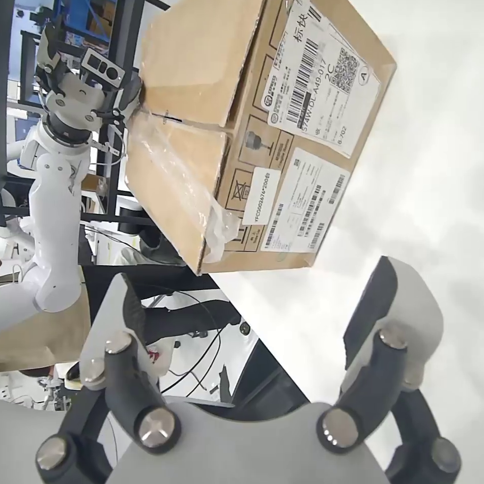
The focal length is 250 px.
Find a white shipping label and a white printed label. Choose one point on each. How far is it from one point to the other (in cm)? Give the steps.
White shipping label: pixel (264, 184), depth ≈ 21.7 cm
White printed label: pixel (320, 93), depth ≈ 20.4 cm
Difference in the image plane ≈ 9.1 cm
Depth difference = 21.7 - 20.4 = 1.3 cm
Distance = √(difference in the image plane² + depth difference²) = √(9.1² + 1.3²) = 9.2 cm
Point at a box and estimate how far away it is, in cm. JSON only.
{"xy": [266, 82], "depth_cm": 17.3}
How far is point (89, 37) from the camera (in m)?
2.71
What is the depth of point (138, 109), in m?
0.35
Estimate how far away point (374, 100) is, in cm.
24.5
